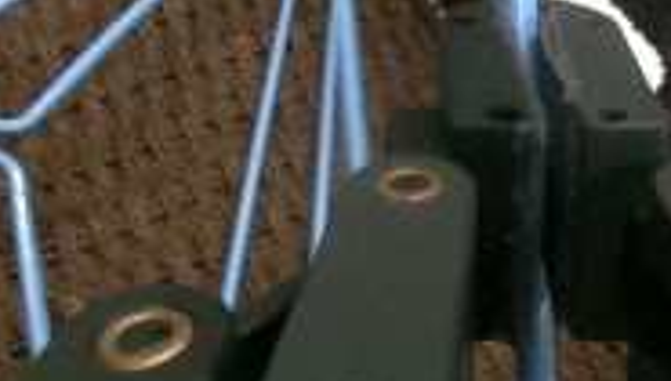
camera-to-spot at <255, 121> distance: 11.9 inches
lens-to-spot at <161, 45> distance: 12.2 inches
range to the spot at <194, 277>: 10.6 inches
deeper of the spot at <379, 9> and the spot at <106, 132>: the spot at <379, 9>
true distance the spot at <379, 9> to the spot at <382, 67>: 1.2 inches
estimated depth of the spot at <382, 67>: 12.8 inches
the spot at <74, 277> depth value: 10.4 inches
